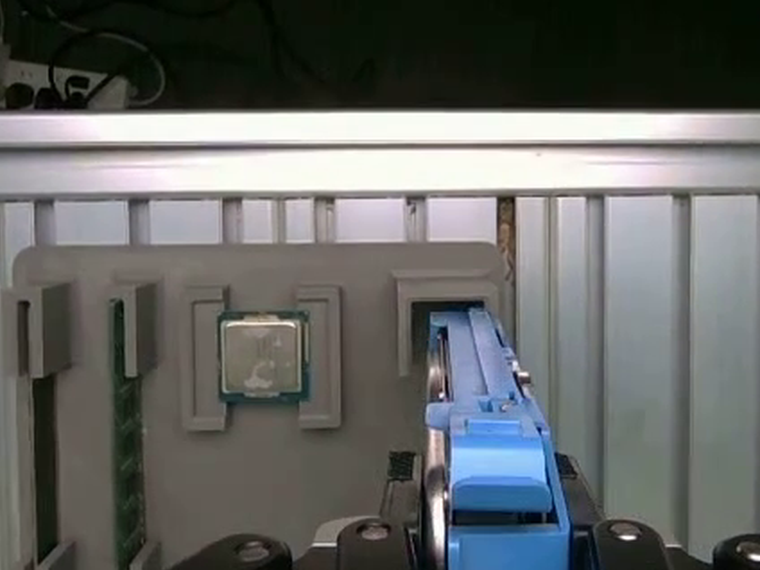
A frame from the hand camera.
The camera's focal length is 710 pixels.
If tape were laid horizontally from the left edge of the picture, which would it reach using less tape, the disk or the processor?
the processor

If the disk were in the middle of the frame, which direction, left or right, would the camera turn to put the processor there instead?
left

